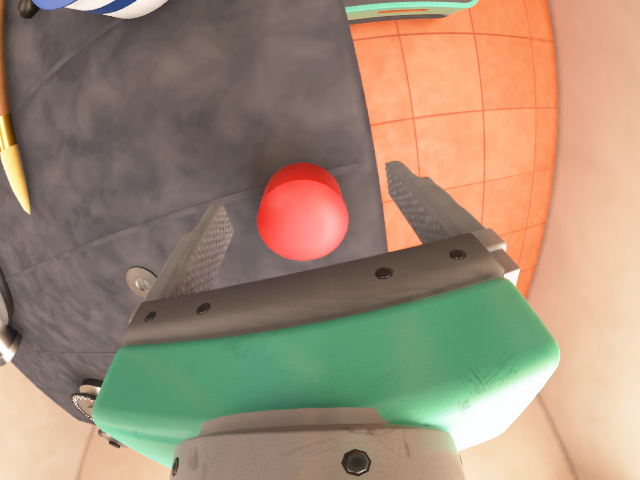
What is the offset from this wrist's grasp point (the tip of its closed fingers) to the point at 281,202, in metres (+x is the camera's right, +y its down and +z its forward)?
(-0.018, 0.002, 0.012)

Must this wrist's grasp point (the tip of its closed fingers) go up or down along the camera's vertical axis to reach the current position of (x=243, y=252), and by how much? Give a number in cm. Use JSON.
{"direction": "down", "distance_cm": 4.1}

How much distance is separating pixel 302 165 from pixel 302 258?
0.077 meters

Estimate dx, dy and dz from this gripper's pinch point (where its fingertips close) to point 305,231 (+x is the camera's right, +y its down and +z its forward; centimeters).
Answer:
(-0.1, 2.2, 2.4)

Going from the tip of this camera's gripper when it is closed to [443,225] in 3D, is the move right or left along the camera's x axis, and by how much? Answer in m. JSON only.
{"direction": "right", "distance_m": 0.057}

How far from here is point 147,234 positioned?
259mm

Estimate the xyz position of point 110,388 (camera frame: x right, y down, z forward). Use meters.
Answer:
(-0.054, 0.038, 0.051)

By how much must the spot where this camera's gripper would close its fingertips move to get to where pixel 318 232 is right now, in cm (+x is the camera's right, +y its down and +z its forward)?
(0.8, 2.2, 2.5)

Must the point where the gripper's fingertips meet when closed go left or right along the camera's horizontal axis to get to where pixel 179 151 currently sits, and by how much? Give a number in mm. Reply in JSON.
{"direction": "left", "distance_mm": 115}

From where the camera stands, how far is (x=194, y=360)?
0.185 ft

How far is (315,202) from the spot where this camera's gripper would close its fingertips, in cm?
1.5

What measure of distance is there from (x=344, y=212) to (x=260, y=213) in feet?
0.206

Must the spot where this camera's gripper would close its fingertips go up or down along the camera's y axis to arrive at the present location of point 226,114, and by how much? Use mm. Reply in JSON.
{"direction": "up", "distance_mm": 75}

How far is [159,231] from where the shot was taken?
0.849ft

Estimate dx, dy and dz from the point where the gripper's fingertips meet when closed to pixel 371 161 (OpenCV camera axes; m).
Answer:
(0.055, -0.041, 0.055)

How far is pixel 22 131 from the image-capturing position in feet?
0.574

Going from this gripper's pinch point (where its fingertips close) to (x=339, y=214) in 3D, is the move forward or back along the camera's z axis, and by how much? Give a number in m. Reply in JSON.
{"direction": "forward", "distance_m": 0.021}

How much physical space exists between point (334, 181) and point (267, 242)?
74 mm

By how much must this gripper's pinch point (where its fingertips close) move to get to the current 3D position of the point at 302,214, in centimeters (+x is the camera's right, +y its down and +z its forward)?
(-0.3, 1.0, 1.7)

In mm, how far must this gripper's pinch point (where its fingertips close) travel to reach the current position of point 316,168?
53
